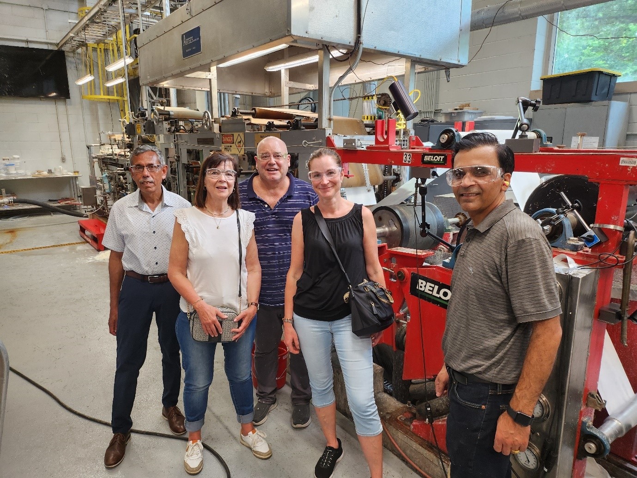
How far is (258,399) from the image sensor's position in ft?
8.33

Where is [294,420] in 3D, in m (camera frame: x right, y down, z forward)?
(-0.14, 1.07, 2.40)

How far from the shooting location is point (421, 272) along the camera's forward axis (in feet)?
6.64

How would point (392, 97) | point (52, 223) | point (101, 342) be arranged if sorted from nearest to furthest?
point (392, 97)
point (101, 342)
point (52, 223)

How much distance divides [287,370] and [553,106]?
5282 mm

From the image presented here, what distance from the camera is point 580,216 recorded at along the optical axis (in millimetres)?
1913

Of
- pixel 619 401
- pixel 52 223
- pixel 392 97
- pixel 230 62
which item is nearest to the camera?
pixel 619 401

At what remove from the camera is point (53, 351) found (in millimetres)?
3342

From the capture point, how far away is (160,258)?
6.68 ft

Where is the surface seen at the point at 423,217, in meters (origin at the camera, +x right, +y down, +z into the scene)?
(0.58, -0.12, 2.23)

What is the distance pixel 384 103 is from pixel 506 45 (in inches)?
207

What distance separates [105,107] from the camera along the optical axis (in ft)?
35.6

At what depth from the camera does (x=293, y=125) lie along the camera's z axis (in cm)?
350

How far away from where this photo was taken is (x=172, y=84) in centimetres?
603

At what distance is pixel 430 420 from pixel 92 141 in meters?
11.5

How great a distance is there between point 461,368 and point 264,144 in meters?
1.46

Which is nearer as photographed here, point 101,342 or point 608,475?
point 608,475

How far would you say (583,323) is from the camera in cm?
145

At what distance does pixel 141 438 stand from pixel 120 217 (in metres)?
1.28

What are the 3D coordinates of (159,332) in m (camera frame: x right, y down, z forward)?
(-0.88, 0.51, 2.25)

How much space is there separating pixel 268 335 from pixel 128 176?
4748mm

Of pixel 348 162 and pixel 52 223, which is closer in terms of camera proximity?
pixel 348 162

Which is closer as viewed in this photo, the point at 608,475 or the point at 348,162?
the point at 608,475
